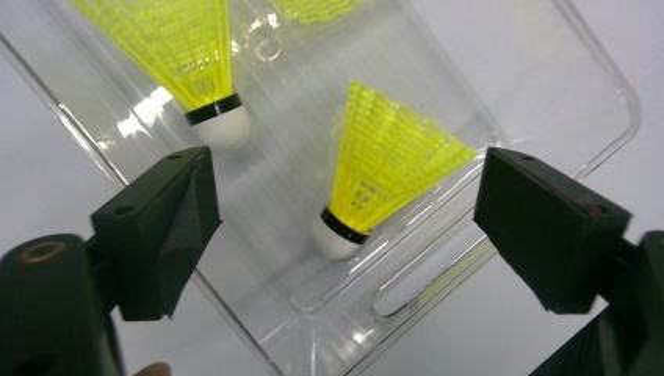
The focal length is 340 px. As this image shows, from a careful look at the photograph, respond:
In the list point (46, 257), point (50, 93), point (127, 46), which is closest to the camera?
point (46, 257)

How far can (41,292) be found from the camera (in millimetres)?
54

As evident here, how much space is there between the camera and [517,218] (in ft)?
0.285

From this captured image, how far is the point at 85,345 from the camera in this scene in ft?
0.152

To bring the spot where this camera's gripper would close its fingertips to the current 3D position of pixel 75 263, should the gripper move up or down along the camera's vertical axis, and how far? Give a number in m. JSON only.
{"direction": "down", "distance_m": 0.018}

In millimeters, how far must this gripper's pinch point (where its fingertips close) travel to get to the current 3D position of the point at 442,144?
45

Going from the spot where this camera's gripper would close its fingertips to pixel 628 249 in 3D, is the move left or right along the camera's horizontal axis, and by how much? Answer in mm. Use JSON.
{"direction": "right", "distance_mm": 55}

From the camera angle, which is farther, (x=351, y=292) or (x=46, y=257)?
(x=351, y=292)

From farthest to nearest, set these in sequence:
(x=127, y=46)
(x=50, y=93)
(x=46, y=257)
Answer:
1. (x=50, y=93)
2. (x=127, y=46)
3. (x=46, y=257)

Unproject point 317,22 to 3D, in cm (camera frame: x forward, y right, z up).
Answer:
(18.3, -0.8, 9.0)

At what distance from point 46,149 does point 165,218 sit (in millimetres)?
143

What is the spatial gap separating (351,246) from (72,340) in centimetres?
12.2

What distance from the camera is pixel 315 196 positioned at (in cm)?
18.4

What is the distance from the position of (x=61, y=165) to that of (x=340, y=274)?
15.3cm

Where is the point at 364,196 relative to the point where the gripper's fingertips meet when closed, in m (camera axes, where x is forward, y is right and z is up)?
(0.041, 0.009, -0.008)

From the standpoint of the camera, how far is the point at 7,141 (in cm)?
16.6

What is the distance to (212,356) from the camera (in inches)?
6.99

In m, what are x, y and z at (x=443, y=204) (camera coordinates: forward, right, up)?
(0.192, 0.063, -0.009)

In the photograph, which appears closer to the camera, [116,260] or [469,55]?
[116,260]

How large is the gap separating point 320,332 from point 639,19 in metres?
0.267

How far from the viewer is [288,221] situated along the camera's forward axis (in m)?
0.182

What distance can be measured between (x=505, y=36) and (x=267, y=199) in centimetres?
16.6

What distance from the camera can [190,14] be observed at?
0.430 ft

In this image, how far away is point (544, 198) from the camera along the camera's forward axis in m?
0.078

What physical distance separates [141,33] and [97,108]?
0.213 ft

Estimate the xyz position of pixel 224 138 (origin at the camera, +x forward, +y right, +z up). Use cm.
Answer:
(15.2, -4.8, 2.2)

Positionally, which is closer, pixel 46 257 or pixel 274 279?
pixel 46 257
